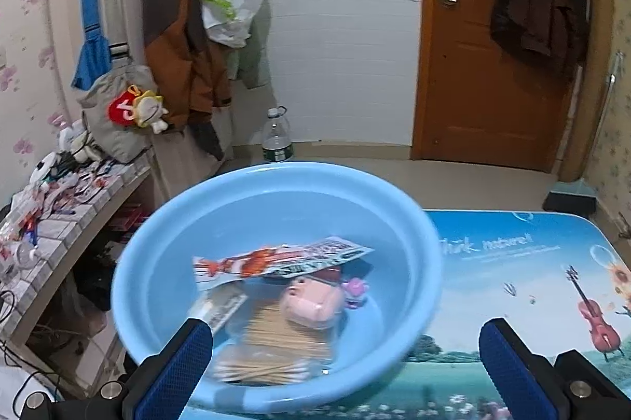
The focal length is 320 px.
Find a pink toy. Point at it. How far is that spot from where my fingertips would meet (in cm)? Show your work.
Where the fingertips would meet: at (344, 311), depth ≈ 13.1 cm
Pink toy: at (309, 302), depth ≈ 23.2 cm
Forward = object depth - fingertip depth = 23.2 - 13.1 = 10.1 cm
Right of the fingertips ≈ -2.6 cm
Down from the fingertips ≈ 2.0 cm
Distance = √(forward² + right² + down²) = √(10.1² + (-2.6)² + 2.0²) = 10.6 cm
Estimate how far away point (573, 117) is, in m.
1.391
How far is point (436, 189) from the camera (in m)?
1.508
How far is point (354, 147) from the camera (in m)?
1.702
